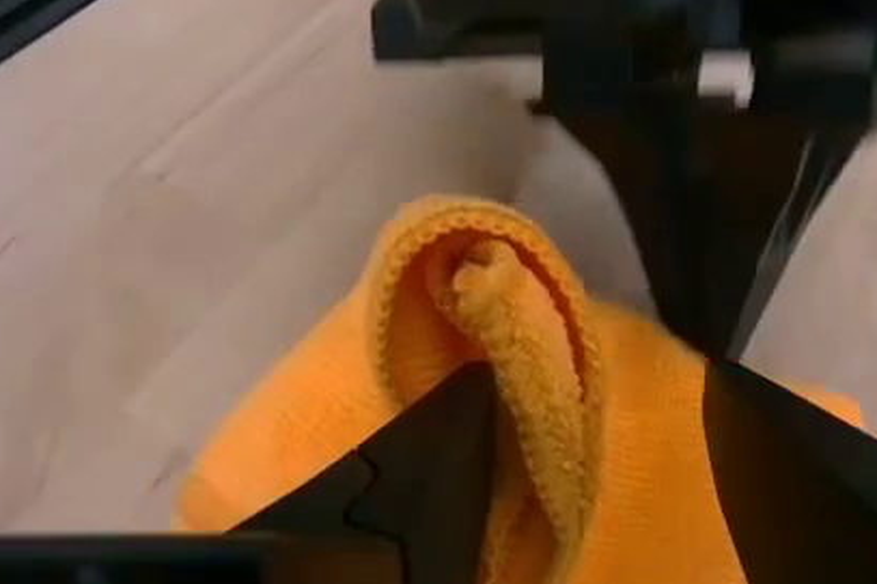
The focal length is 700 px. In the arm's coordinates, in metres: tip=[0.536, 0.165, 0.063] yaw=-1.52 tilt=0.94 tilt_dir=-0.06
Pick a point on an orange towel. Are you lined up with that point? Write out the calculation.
Orange towel: at (608, 572)
Where the gripper would land if it went straight down: (605, 395)
Gap right in the image ≈ 0.013 m
Gap up in the image ≈ -0.017 m
Image right, in the arm's axes = (cos(yaw), sin(yaw)) = (cos(-1.52), sin(-1.52)) = (0.051, -0.999)
Image up, in the arm's axes = (-sin(yaw), cos(yaw)) = (0.999, 0.051)
Move = gap right * image right + gap up * image up = 0.013 * (0.051, -0.999) + (-0.017) * (0.999, 0.051) = (-0.016, -0.014) m
Target = tip + move = (0.536, 0.165) + (-0.016, -0.014) = (0.520, 0.151) m
Distance to move = sqrt((-0.016)^2 + (-0.014)^2) = 0.021 m
Lined up (within 0.02 m)? 0.021 >= 0.02, so no
